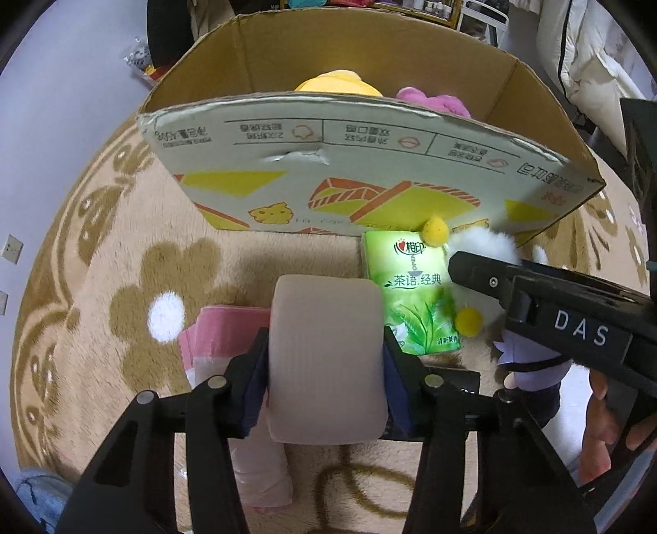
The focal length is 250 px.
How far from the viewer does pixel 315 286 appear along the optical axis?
11.0cm

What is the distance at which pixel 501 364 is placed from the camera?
0.137 meters

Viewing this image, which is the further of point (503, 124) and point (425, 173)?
point (503, 124)

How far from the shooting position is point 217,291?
0.158 meters

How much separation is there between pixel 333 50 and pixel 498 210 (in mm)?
174

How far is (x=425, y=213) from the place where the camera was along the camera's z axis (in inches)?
5.23

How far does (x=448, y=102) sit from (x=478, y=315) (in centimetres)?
15.8

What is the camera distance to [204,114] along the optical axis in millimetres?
71

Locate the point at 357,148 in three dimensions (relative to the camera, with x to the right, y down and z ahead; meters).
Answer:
(0.013, -0.046, 0.090)

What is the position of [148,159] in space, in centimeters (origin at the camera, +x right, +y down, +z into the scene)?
(-18.6, -11.5, 20.0)

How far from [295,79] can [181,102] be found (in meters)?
0.125

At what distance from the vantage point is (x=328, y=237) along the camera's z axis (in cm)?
17.3

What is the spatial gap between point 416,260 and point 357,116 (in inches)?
3.53

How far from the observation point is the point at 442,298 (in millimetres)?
131

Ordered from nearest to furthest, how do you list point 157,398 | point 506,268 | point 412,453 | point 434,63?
point 157,398, point 506,268, point 412,453, point 434,63

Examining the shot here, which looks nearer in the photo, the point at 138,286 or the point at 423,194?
the point at 423,194

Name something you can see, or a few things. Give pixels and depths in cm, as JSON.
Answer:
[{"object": "pink pack", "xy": [222, 332], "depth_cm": 12.7}, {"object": "beige soft block", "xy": [327, 361], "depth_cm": 9.7}, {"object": "beige flower rug", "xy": [123, 266], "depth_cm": 16.0}, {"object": "green tissue pack", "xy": [414, 295], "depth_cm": 13.1}, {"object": "cardboard box", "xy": [370, 173], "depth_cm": 10.5}]

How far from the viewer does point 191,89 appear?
10.3cm
